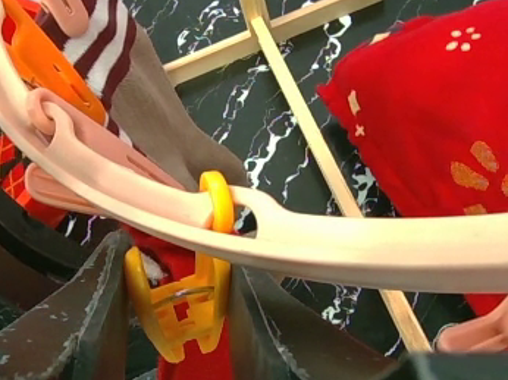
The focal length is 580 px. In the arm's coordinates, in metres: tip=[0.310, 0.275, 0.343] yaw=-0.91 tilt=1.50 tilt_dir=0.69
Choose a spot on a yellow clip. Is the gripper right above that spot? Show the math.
Yellow clip: at (171, 324)
Spot straight below the gripper: (180, 255)
Gap right in the picture ≈ -0.003 m
Gap up in the picture ≈ -0.018 m
Picture right, in the arm's axes = (cos(yaw), sin(yaw)) = (cos(-0.91), sin(-0.91)) = (0.614, -0.790)
Picture up, in the arm's axes = (-sin(yaw), cos(yaw)) = (0.790, 0.614)
Move = gap right × picture right + gap up × picture up = -0.003 × (0.614, -0.790) + (-0.018) × (0.790, 0.614) = (-0.016, -0.009) m
New position = tip + move = (0.310, 0.275) + (-0.016, -0.009) = (0.294, 0.266) m
Length of the move = √((-0.016)² + (-0.009)²) = 0.018 m
Lined up (within 0.02 m)? 0.018 < 0.02, so yes
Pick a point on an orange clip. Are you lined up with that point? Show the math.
Orange clip: at (40, 63)
Spot straight below the gripper: (180, 255)
Gap right in the picture ≈ -0.039 m
Gap up in the picture ≈ 0.063 m
Picture right, in the arm's axes = (cos(yaw), sin(yaw)) = (cos(-0.91), sin(-0.91)) = (0.614, -0.790)
Picture up, in the arm's axes = (-sin(yaw), cos(yaw)) = (0.790, 0.614)
Move = gap right × picture right + gap up × picture up = -0.039 × (0.614, -0.790) + 0.063 × (0.790, 0.614) = (0.026, 0.069) m
New position = tip + move = (0.310, 0.275) + (0.026, 0.069) = (0.336, 0.344) m
Length of the move = √(0.026² + 0.069²) = 0.074 m
Lined up (within 0.02 m)? 0.074 ≥ 0.02, so no
